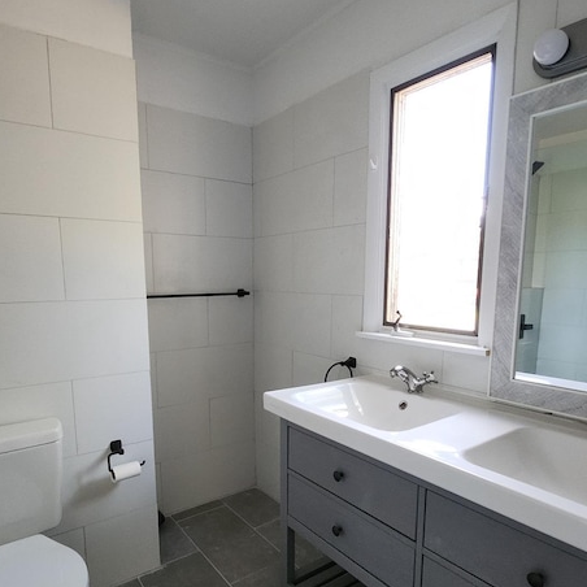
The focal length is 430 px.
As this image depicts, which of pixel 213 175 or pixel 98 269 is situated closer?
pixel 98 269

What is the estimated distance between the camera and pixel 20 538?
137cm

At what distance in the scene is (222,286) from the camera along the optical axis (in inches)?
95.5

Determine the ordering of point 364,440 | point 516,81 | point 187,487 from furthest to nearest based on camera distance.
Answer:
point 187,487
point 516,81
point 364,440

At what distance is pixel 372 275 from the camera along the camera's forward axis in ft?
6.07

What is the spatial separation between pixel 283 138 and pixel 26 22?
45.2 inches

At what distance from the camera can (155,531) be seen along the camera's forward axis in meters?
1.83

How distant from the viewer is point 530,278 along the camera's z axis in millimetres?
1377

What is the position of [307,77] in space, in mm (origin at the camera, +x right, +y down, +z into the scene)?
(57, -999, 2167)

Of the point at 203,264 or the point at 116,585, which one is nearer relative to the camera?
the point at 116,585

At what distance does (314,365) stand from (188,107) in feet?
4.78

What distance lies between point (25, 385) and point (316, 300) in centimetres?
127

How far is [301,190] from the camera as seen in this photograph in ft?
7.16

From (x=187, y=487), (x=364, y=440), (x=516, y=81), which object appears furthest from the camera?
(x=187, y=487)

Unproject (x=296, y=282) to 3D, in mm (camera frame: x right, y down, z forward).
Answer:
(11, -45, 2221)

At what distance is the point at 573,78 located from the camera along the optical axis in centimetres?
128

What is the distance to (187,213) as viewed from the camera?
2293 mm

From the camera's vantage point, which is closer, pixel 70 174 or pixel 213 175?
pixel 70 174

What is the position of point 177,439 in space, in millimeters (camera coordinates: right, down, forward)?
(-637, 801, 2264)

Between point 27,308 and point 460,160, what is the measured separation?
1658mm

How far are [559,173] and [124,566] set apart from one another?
2.19m

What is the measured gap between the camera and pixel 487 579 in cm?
93

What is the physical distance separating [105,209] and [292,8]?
3.83 ft
